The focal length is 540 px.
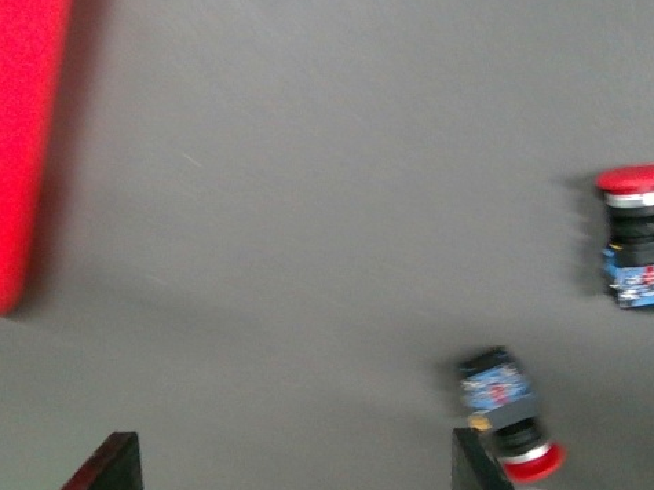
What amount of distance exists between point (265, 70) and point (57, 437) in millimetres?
312

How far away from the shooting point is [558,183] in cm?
31.9

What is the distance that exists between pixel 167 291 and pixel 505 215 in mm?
229

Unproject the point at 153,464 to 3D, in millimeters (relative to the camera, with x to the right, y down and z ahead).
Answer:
(-130, 164, 393)

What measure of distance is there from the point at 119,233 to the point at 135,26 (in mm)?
133

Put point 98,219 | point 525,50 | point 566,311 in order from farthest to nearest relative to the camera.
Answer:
point 98,219 > point 566,311 > point 525,50

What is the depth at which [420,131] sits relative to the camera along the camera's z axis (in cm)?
32.5

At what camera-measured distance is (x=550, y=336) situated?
33.6cm

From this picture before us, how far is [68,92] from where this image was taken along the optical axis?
34.9cm

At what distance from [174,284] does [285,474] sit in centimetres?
15.8

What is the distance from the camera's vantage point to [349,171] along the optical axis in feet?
1.099

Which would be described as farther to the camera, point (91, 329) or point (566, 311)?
point (91, 329)

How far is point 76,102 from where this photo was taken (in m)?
0.351

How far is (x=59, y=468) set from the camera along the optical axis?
0.406 metres

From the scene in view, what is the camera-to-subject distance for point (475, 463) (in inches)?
4.94

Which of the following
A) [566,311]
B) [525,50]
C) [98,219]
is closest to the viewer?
[525,50]

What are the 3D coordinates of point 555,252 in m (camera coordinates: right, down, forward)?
(0.141, 0.005, 0.326)

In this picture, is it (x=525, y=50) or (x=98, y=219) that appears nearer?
(x=525, y=50)

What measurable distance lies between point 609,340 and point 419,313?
0.393 feet

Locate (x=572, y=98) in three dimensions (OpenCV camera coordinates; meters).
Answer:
(0.142, -0.085, 0.309)

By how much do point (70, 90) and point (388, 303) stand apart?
0.248 m

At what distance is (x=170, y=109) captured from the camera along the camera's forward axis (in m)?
0.344

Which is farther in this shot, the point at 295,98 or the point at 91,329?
the point at 91,329
